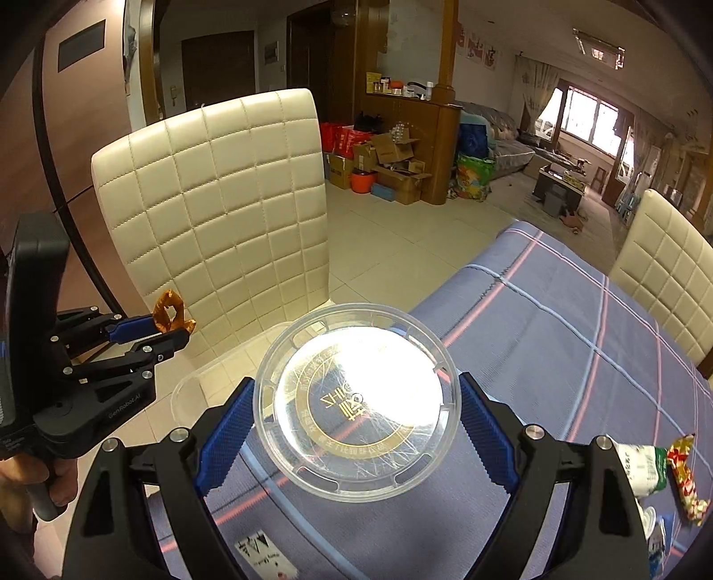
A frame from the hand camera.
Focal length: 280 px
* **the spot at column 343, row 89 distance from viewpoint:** 1980 mm
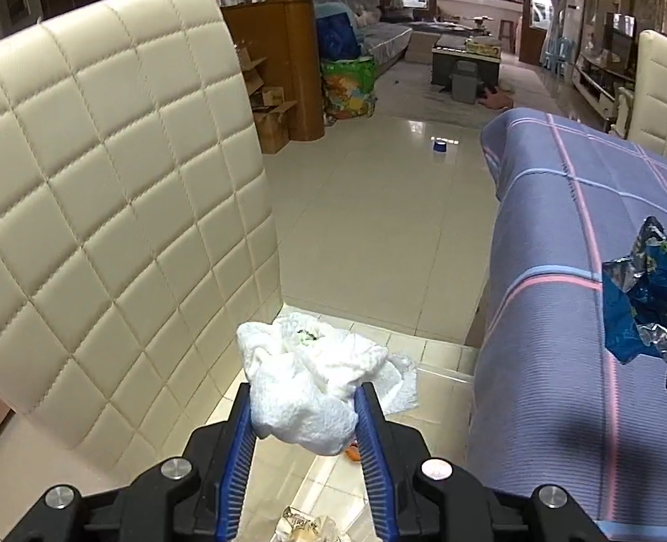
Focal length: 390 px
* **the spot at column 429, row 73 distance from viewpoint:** 3543 mm
